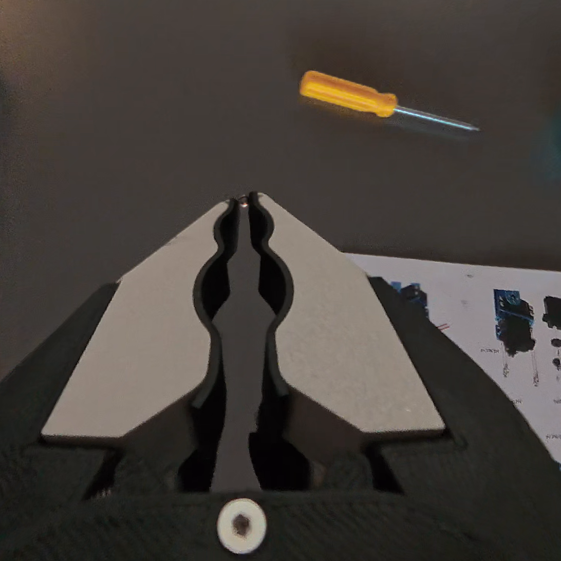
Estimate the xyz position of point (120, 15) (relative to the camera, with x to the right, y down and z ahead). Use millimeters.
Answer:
(-104, -174, 245)

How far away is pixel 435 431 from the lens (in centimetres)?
7.0

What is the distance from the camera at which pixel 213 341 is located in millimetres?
82

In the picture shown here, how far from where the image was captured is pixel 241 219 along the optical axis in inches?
9.99

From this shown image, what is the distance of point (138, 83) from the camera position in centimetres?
24.4

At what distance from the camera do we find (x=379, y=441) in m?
0.068

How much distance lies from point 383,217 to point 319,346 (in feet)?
0.742

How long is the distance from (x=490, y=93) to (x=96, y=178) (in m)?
0.314

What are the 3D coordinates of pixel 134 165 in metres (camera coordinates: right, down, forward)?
(-0.089, -0.071, 0.239)

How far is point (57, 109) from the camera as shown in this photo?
22.7 centimetres

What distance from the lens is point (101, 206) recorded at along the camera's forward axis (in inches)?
9.07

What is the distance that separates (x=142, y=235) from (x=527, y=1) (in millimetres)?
401

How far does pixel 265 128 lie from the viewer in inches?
10.62

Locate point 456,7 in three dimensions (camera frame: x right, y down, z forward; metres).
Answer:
(0.148, -0.232, 0.338)

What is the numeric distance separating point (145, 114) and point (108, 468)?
9.17 inches

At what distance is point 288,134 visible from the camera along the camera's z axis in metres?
0.275
